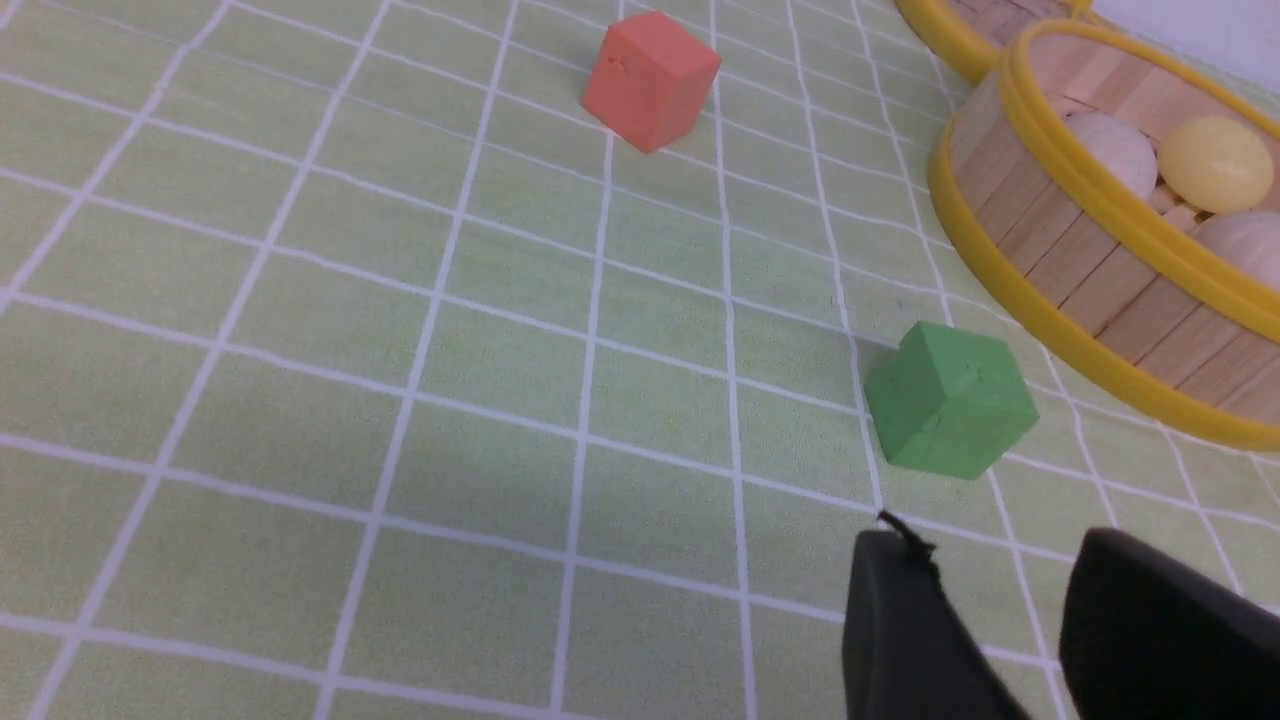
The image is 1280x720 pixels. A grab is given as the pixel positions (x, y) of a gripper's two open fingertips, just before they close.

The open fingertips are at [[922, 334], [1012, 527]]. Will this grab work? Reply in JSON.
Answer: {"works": true}

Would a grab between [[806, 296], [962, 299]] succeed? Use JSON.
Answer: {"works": false, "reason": "misses"}

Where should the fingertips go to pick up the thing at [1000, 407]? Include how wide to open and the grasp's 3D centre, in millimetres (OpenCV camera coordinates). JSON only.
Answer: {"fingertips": [[827, 385], [1037, 468]], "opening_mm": 79, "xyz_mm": [95, 19, 298]}

